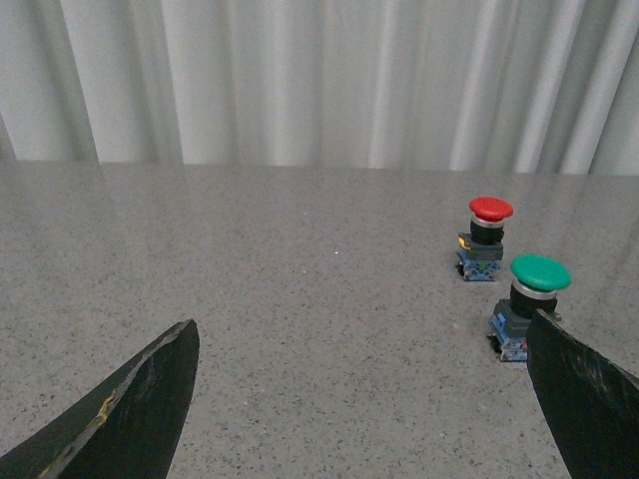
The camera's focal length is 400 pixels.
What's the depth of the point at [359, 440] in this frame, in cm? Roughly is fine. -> roughly 24 centimetres
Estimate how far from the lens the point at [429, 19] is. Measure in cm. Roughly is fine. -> roughly 58 centimetres
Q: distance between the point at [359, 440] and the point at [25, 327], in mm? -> roughly 278 millimetres
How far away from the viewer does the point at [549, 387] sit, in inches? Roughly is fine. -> roughly 4 inches
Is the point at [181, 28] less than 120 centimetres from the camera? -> yes
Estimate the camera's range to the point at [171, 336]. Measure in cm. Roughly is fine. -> roughly 9 centimetres
